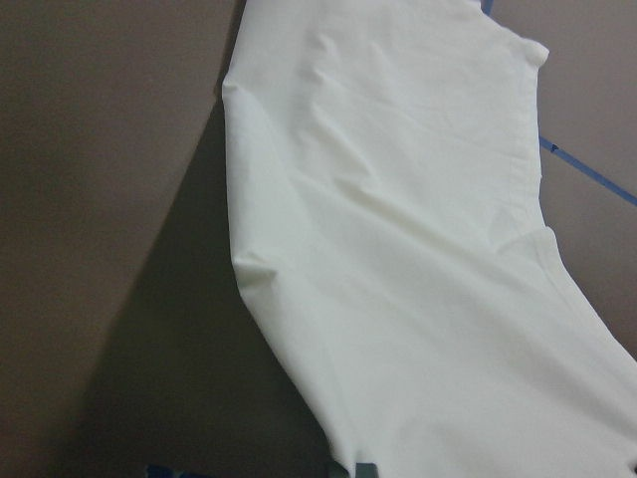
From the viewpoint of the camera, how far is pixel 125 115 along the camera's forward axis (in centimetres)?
32.6

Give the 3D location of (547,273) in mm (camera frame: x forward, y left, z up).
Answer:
(471, -233, -32)

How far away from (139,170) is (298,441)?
9.21 inches

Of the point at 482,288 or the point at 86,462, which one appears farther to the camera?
the point at 482,288

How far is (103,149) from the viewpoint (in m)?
0.319

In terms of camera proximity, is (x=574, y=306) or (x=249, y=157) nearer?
(x=249, y=157)

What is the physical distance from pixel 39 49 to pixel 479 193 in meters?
0.371

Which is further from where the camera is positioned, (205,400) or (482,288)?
(482,288)

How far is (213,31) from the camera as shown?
1.170 feet

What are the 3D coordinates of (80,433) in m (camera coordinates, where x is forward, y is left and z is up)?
(0.301, 0.156, -0.125)

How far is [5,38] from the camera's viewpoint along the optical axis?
300 mm

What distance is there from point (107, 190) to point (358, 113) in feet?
0.674

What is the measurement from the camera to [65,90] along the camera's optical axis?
0.312 meters

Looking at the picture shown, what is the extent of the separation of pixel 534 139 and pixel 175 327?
0.392 metres

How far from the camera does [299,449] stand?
1.169 feet

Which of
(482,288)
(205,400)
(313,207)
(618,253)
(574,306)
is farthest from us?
(618,253)

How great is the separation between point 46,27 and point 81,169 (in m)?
0.099

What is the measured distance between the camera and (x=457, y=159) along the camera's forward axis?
42.9 cm

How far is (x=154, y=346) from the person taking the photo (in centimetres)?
32.3

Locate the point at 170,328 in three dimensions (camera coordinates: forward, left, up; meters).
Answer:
(0.327, 0.105, -0.061)

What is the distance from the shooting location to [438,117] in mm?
426

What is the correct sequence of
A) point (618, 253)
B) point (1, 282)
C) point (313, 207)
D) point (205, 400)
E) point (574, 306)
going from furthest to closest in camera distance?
point (618, 253)
point (574, 306)
point (313, 207)
point (205, 400)
point (1, 282)

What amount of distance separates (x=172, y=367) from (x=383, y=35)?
0.325 metres
